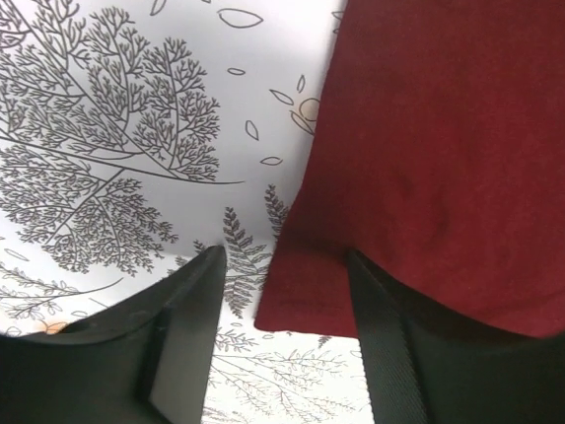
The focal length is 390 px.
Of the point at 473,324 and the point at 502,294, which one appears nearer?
the point at 473,324

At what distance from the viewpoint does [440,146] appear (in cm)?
12.0

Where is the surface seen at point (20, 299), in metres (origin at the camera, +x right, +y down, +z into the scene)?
(-0.116, 0.039, 0.171)

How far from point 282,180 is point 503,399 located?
0.093m

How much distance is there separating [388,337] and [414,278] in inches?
2.83

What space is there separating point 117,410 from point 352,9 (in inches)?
4.01

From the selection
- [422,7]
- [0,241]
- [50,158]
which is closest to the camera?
[422,7]

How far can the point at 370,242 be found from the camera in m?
0.144

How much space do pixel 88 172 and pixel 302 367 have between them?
0.138 m

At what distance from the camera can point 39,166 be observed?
129mm

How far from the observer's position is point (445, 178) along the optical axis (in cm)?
12.7

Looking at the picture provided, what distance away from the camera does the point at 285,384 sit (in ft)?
0.682

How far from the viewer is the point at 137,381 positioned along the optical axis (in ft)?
0.222

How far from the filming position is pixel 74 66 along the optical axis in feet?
0.358

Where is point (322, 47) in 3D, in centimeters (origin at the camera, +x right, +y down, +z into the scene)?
(1.1, -4.5, 10.4)

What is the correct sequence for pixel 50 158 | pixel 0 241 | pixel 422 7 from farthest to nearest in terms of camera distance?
pixel 0 241
pixel 50 158
pixel 422 7

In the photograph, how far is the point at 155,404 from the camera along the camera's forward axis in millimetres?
77

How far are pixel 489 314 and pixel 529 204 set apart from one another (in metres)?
0.059

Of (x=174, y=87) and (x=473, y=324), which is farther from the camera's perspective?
(x=174, y=87)

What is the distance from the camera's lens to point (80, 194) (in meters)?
0.136

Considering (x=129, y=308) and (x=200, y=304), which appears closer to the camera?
(x=129, y=308)

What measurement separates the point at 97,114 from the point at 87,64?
0.015m

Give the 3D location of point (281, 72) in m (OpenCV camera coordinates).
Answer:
(0.000, -0.039, 0.109)
